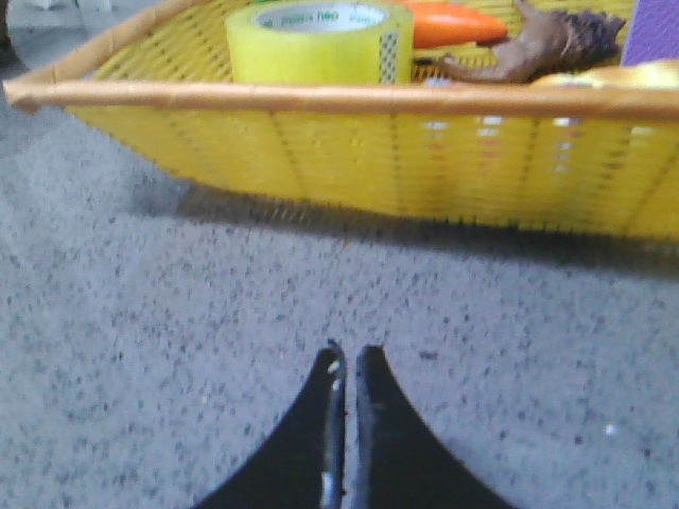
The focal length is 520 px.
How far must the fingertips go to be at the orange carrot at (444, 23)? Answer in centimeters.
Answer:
28.5 centimeters.
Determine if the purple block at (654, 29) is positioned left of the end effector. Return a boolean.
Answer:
False
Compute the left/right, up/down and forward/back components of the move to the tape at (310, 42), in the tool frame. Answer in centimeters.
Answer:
Left: 1.5 centimeters, up: 7.3 centimeters, forward: 19.3 centimeters.
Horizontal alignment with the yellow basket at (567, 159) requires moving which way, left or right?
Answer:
Right.
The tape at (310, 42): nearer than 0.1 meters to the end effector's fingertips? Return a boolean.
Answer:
False
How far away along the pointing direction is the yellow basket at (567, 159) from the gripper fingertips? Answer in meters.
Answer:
0.072 meters.
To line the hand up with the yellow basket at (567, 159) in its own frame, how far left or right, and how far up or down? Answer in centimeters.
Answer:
Right: 7.4 centimeters, up: 3.6 centimeters.
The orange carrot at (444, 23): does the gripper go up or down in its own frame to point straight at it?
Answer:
Up.
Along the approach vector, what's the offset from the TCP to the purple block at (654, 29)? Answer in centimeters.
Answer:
22.2 centimeters.
